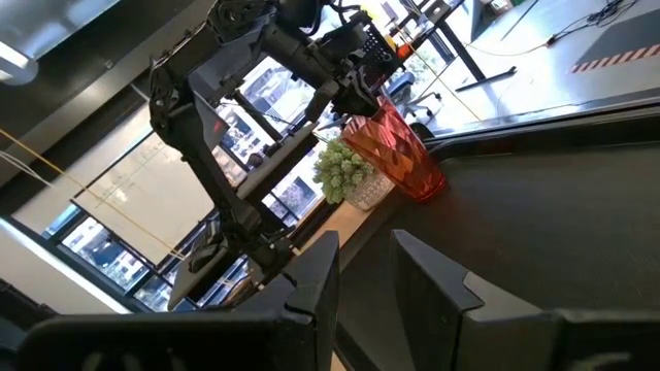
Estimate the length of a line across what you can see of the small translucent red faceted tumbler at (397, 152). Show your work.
Real span ≈ 7.4 cm
Opposite edges: (377, 168), (417, 138)
Span in pixels = √((417 − 377)² + (168 − 138)²) = 50 px
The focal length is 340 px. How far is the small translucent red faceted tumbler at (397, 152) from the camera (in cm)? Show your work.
Depth = focal length × real span / span in pixels = 340 × 7.4 / 50 = 50.3 cm
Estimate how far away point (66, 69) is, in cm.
310.4
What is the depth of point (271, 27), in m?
0.473
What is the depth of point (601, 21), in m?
2.444
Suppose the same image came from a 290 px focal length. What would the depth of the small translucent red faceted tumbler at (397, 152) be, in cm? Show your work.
Depth = focal length × real span / span in pixels = 290 × 7.4 / 50 = 42.9 cm
